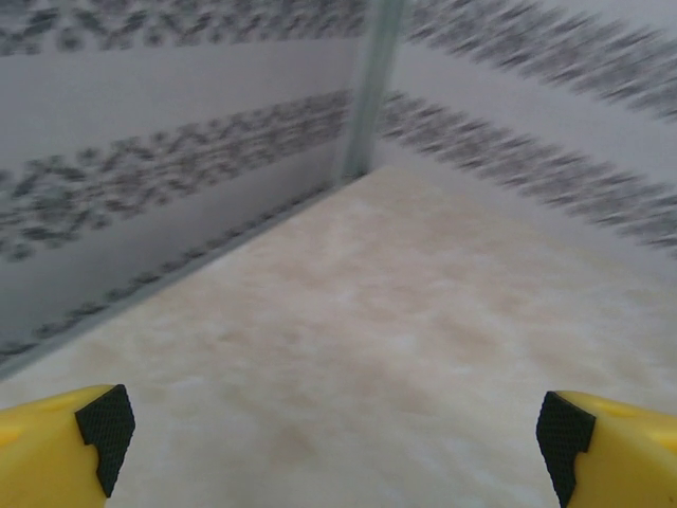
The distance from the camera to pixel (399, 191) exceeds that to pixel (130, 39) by 28.2 centimetres.
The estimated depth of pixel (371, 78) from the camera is 55.9 centimetres.
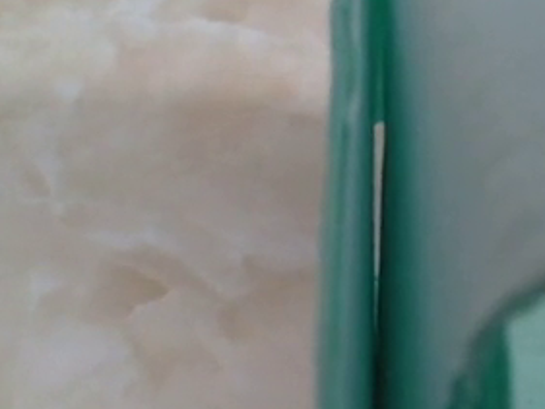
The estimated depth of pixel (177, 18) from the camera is 20.1 centimetres.
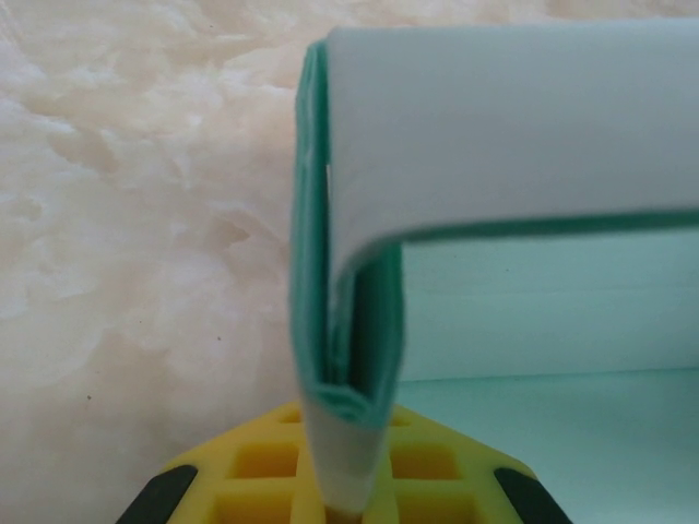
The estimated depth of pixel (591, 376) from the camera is 13.6 centimetres.
